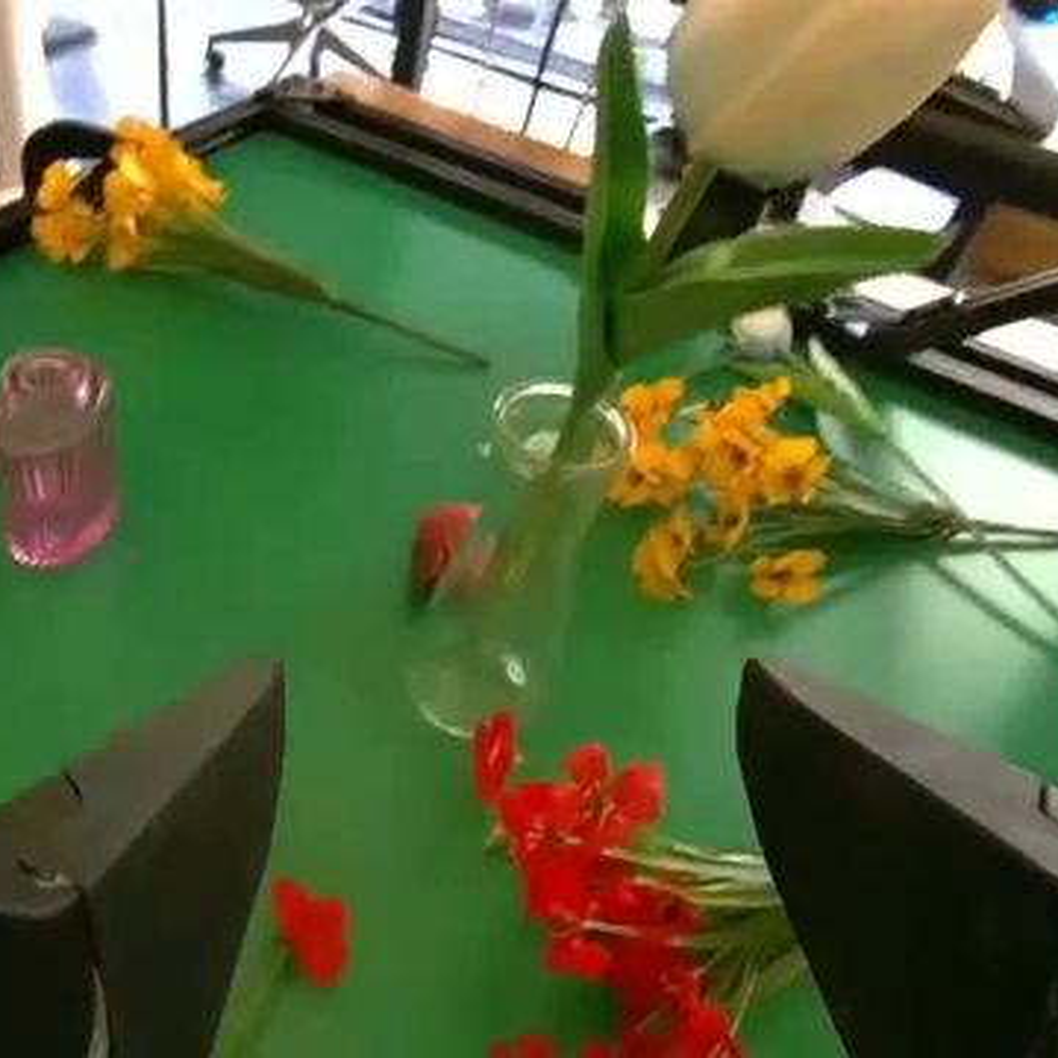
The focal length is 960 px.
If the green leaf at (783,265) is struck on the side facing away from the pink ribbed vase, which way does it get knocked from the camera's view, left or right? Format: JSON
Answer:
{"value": "left"}
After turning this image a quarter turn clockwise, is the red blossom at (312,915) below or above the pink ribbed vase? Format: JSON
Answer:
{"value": "below"}
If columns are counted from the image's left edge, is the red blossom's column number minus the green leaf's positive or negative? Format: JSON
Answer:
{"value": "negative"}
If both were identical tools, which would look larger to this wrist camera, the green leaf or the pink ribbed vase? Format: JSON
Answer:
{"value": "the green leaf"}
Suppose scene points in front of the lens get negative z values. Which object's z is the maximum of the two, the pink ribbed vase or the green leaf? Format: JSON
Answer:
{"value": "the green leaf"}
